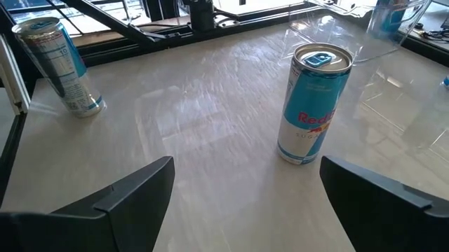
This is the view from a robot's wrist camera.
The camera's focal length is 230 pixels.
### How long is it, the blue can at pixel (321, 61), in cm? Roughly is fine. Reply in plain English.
The overall length of the blue can at pixel (321, 61) works out to 14 cm.

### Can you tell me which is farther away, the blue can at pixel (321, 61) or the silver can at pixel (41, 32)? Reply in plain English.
Comparing how far the blue can at pixel (321, 61) and the silver can at pixel (41, 32) are from the camera, the farther is the silver can.

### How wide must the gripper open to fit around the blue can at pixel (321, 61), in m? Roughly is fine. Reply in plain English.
Width-wise, the blue can at pixel (321, 61) comes in at 0.05 m.

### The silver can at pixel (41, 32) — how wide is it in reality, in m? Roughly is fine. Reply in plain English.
Edge to edge, the silver can at pixel (41, 32) spans 0.05 m.

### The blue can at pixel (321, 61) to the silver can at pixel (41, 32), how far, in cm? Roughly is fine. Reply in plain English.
The 3D distance between the blue can at pixel (321, 61) and the silver can at pixel (41, 32) comes to 32 cm.

